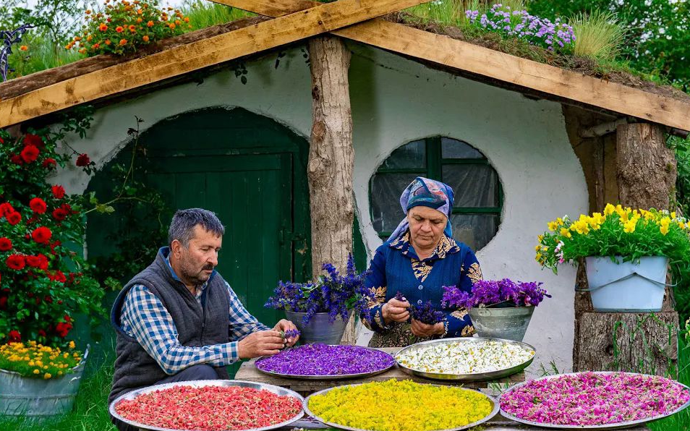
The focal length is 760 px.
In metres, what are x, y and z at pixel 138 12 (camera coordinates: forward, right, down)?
(5.41, -1.47, -1.45)

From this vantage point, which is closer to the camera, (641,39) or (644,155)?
(644,155)

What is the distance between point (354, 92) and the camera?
20.9 ft

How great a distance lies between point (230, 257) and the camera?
21.0ft

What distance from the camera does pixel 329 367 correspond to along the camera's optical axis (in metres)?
3.02

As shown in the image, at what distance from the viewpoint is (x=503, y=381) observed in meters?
2.98

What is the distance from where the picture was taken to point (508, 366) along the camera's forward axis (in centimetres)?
290

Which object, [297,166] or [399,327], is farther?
[297,166]

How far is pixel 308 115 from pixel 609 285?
315 centimetres

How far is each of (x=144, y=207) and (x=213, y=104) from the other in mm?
1057

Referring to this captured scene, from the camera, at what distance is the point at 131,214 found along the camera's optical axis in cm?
648

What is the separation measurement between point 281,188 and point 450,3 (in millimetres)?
2020

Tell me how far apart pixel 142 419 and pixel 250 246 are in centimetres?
387

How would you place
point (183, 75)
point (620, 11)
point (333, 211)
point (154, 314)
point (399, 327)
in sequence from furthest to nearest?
point (620, 11), point (183, 75), point (333, 211), point (399, 327), point (154, 314)

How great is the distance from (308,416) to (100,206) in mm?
3985

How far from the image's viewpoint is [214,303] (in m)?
3.53

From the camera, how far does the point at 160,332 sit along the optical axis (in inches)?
125

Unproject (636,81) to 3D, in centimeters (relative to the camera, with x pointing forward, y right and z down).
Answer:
(528, 206, -95)

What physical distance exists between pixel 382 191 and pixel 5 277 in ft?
9.73

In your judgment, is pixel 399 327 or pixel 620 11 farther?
pixel 620 11

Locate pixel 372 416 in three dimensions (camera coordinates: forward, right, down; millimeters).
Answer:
(2461, 90, 651)

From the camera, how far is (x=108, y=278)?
6.14 m

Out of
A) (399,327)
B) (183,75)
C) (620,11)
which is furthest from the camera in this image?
(620,11)
